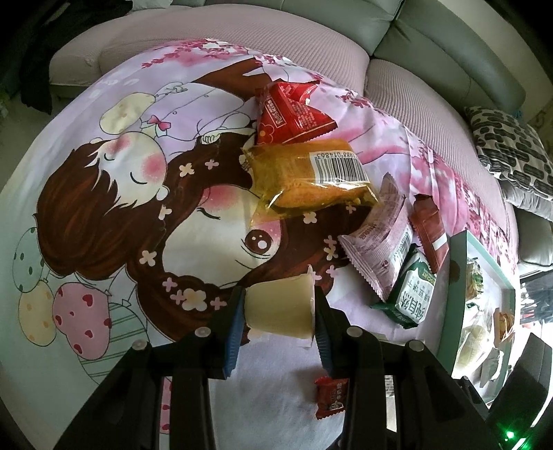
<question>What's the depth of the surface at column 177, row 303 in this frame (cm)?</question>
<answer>12.4 cm</answer>
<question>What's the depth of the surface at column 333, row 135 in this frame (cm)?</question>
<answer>20.6 cm</answer>
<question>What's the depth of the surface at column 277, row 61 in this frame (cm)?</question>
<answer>24.2 cm</answer>
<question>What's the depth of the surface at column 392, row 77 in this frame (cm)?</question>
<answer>39.7 cm</answer>
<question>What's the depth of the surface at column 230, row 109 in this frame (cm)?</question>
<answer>17.5 cm</answer>
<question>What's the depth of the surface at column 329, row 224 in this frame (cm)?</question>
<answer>17.0 cm</answer>
